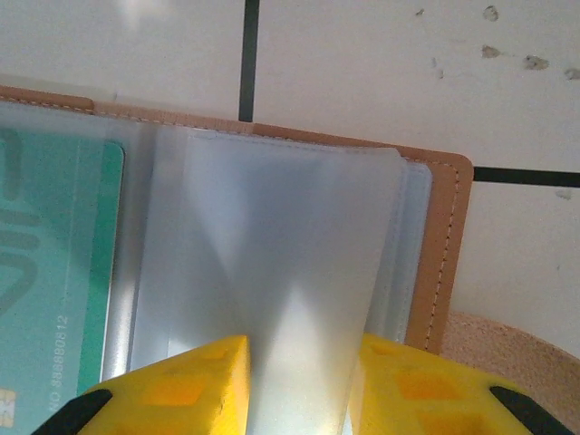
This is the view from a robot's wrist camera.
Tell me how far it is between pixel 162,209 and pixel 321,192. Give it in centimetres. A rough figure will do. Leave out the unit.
4
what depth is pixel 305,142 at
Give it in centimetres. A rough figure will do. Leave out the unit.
9
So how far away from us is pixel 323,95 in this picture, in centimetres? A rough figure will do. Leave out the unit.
10
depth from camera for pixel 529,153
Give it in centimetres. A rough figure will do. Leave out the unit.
9
